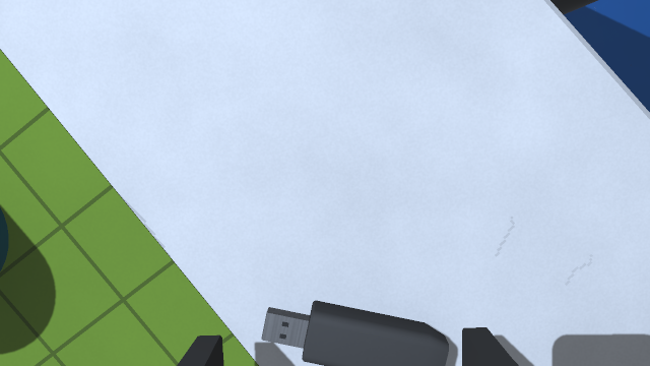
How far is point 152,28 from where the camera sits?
0.497 feet

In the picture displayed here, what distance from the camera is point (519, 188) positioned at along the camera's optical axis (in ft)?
0.51

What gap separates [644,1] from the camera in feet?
3.09

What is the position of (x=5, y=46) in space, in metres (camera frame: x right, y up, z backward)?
(-0.088, 0.038, -0.153)

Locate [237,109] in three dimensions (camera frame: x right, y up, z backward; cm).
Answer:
(-2.4, 2.0, -15.4)

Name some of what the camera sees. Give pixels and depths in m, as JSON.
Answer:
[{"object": "plug", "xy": [355, 337], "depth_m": 0.149}]

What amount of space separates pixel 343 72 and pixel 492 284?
7.3 cm

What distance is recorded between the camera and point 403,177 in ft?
0.51

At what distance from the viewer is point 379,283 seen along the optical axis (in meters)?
0.16

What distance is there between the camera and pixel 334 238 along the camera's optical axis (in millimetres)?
158

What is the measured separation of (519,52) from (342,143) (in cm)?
5.4

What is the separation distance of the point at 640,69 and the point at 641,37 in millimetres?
55

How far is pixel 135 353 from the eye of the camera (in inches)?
6.45

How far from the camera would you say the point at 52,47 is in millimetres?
153

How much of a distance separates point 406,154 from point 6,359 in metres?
0.13
